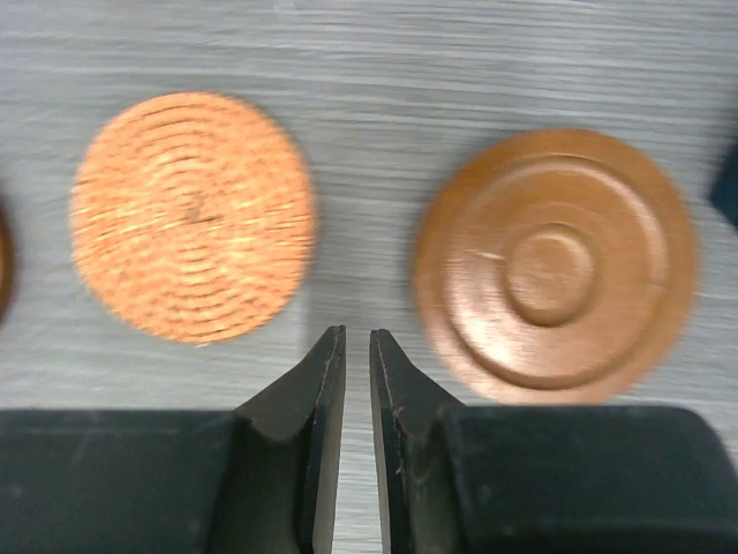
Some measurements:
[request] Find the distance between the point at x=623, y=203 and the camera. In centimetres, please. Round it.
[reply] 17
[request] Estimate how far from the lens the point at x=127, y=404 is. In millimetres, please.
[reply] 193
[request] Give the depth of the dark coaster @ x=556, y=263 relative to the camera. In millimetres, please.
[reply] 176
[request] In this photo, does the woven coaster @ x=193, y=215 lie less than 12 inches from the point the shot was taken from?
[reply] yes
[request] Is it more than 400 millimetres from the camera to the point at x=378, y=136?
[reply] no
